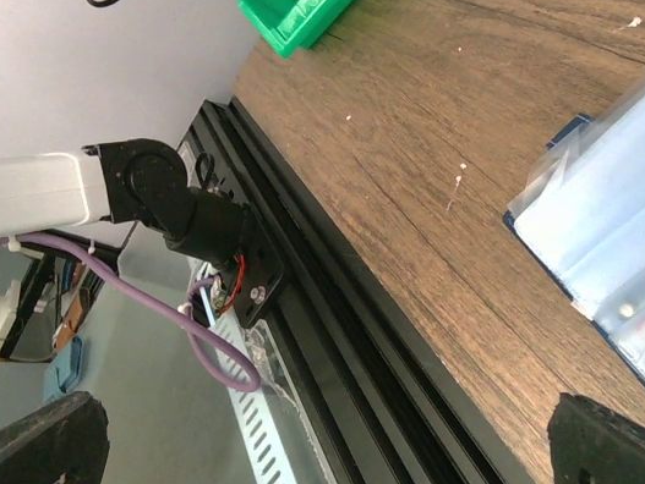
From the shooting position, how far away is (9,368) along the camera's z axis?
2.82 m

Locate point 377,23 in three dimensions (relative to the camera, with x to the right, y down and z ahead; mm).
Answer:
(48, -189, 415)

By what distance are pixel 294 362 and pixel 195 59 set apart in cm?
47.9

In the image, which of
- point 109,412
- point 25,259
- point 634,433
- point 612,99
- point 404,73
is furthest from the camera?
point 25,259

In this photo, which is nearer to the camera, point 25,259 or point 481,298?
point 481,298

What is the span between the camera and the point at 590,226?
0.21 m

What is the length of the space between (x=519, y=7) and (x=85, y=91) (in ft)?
1.79

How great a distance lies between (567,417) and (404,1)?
1.267 feet

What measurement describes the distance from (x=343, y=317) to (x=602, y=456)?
10.52 inches

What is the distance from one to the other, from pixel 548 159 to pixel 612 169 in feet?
0.10

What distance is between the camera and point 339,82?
433mm

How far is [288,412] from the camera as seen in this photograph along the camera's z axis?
1.125ft

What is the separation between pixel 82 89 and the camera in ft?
2.05

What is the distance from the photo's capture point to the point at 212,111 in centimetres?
66.0

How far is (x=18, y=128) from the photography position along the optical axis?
0.62m

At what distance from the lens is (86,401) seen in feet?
0.29

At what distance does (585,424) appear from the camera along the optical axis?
0.266ft

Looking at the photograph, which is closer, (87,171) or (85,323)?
(87,171)

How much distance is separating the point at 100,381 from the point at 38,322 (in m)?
0.69

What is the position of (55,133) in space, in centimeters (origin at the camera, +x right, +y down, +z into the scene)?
(-36.2, -14.7, 64.4)

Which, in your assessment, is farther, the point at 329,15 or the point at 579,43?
the point at 329,15

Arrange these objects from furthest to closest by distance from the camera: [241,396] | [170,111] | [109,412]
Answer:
1. [170,111]
2. [109,412]
3. [241,396]

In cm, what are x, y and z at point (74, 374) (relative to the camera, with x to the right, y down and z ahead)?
(-37.8, 20.2, 71.6)
